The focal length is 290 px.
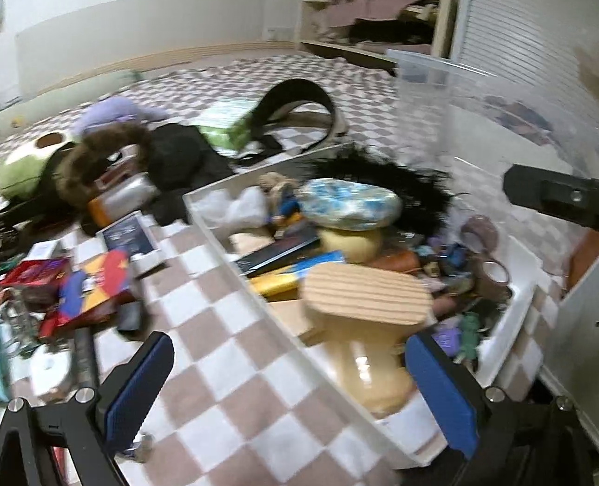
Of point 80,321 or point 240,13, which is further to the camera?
point 240,13

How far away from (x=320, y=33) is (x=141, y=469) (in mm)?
1663

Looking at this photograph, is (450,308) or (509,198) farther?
(450,308)

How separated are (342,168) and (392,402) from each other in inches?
9.33

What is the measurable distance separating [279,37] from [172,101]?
934mm

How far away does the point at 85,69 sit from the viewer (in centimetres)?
73.2

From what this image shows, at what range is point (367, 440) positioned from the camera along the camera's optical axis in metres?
0.160

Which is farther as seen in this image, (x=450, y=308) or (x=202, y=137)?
(x=202, y=137)

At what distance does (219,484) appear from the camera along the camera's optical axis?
12.9 cm

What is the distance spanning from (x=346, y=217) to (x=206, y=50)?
49.78 inches

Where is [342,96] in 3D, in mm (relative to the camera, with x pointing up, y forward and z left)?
(432, 757, -130)

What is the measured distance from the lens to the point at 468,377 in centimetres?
7.3

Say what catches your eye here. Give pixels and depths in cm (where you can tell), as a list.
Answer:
- wood-topped cream stool (365,302): 17.6 cm
- white open box (216,237)
- fur-trimmed black garment (82,161): 24.3 cm
- blue-patterned cushion (348,205): 23.2 cm
- green tissue pack (230,126): 43.2 cm
- black-and-cream visor (299,107)

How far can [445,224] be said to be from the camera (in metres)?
0.313

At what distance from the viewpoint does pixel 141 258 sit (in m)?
0.251

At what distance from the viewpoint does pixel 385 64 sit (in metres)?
1.070

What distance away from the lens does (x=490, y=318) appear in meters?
0.225

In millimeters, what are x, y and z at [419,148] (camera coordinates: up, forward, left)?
(138, 375, -176)
